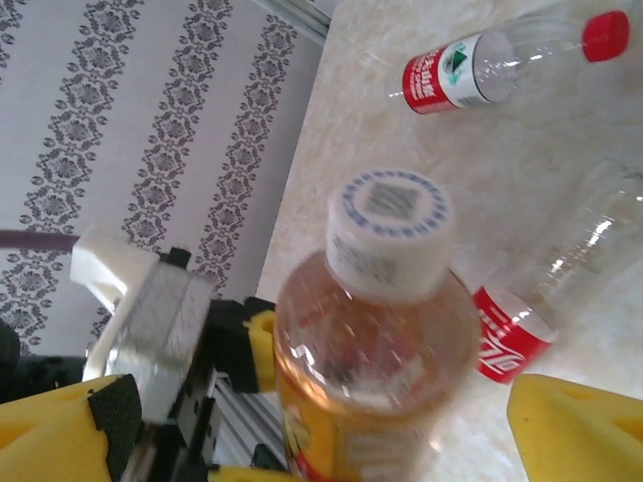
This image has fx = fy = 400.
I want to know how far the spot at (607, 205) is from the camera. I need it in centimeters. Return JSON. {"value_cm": 29}
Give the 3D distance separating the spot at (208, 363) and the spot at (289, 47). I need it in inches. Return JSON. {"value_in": 29}
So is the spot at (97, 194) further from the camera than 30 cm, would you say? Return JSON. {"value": true}
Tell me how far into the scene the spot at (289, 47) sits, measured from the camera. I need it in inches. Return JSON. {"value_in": 31}
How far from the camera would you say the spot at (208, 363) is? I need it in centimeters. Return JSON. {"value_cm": 21}
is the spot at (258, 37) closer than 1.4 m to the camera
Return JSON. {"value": true}
